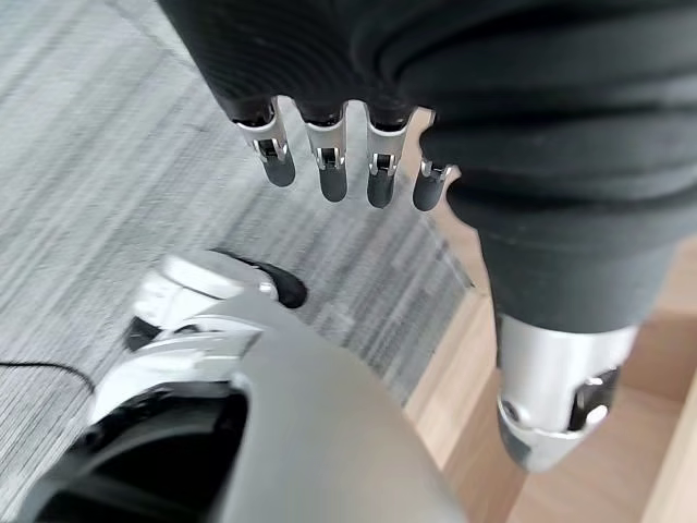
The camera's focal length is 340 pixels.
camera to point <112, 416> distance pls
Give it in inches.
4.7in

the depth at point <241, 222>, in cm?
58.7cm

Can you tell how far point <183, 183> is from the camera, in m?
0.552m

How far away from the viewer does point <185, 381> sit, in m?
0.138m

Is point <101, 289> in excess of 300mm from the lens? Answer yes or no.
Yes

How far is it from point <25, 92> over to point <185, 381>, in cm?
60.4cm

